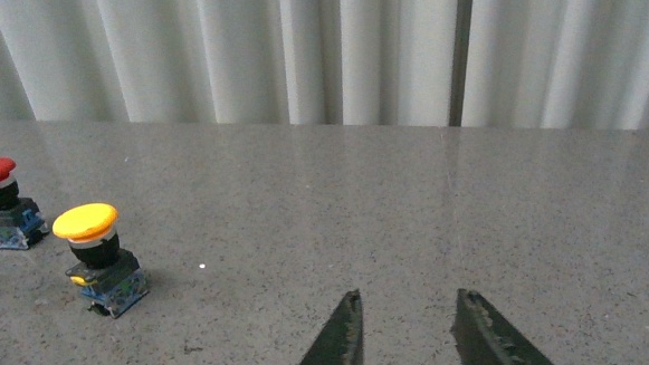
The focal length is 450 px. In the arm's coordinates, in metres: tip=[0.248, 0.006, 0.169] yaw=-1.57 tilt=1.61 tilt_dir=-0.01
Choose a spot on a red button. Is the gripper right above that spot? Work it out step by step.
Red button: pixel (8, 164)
Where the gripper would land: below the image
Error right in the image: about -0.309 m
Error up in the image: about 0.270 m
Image right, in the arm's axes = (cos(yaw), sin(yaw)) = (cos(-1.57), sin(-1.57)) = (0.001, -1.000)
Image up, in the arm's axes = (-sin(yaw), cos(yaw)) = (1.000, 0.001)
Move = error right * image right + error up * image up = -0.309 * (0.001, -1.000) + 0.270 * (1.000, 0.001) = (0.270, 0.309) m
Goal = tip + move = (0.248, 0.006) + (0.270, 0.309) = (0.518, 0.315) m
Distance to move = sqrt(0.270^2 + 0.309^2) = 0.410 m
Lined up (within 0.02 m)? 0.410 >= 0.02, so no
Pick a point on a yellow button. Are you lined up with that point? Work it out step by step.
Yellow button: pixel (83, 223)
Where the gripper would land: below the image
Error right in the image: about -0.192 m
Error up in the image: about 0.174 m
Image right, in the arm's axes = (cos(yaw), sin(yaw)) = (cos(-1.57), sin(-1.57)) = (0.001, -1.000)
Image up, in the arm's axes = (-sin(yaw), cos(yaw)) = (1.000, 0.001)
Move = error right * image right + error up * image up = -0.192 * (0.001, -1.000) + 0.174 * (1.000, 0.001) = (0.174, 0.192) m
Goal = tip + move = (0.248, 0.006) + (0.174, 0.192) = (0.422, 0.198) m
Distance to move = sqrt(0.174^2 + 0.192^2) = 0.259 m
Lined up (within 0.02 m)? 0.259 >= 0.02, so no
